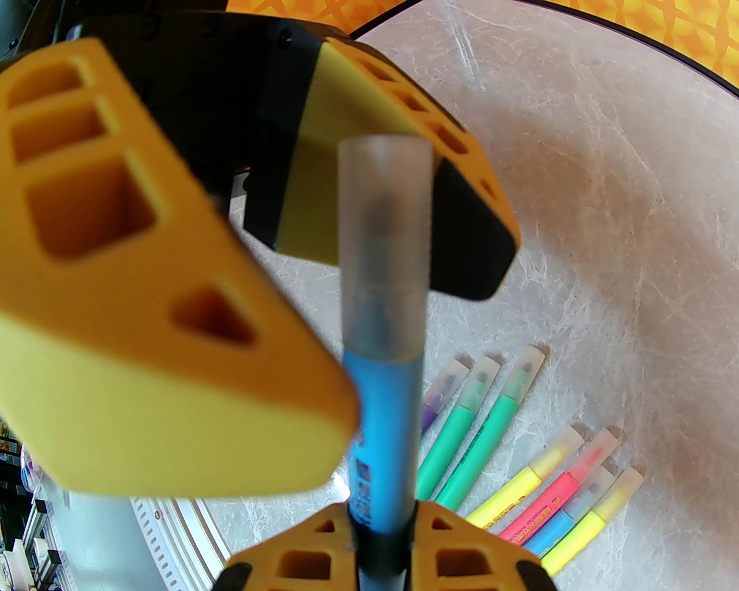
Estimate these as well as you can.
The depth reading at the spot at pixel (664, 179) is 23.5 cm.
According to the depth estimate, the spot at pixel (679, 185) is 22.7 cm from the camera.
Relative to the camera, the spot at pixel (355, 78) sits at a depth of 7.1 cm.
